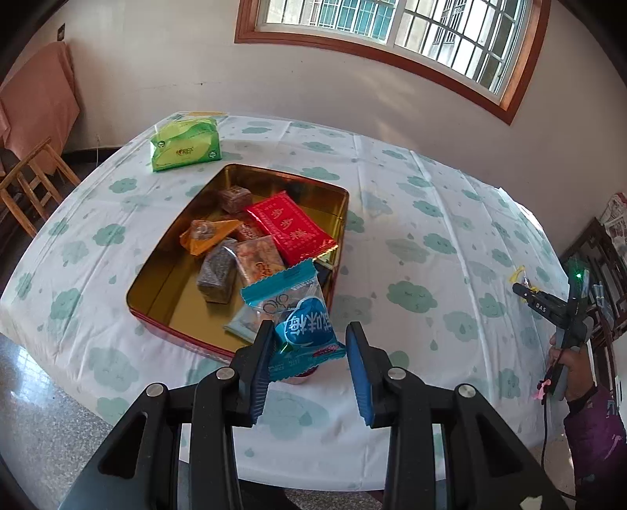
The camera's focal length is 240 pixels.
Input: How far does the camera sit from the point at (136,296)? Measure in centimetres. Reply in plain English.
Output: The camera sees the point at (136,296) at a depth of 17.9 centimetres.
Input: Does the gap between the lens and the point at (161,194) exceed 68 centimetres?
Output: no
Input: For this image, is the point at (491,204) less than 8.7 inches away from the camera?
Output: no
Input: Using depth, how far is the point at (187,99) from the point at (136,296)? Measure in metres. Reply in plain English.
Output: Straight-line distance, the point at (187,99) to the point at (136,296): 1.450 metres.
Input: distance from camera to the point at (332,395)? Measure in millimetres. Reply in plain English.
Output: The point at (332,395) lies at roughly 199 millimetres from the camera.
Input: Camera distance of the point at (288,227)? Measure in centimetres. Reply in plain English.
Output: The estimated depth of the point at (288,227) from the camera is 26.7 centimetres.
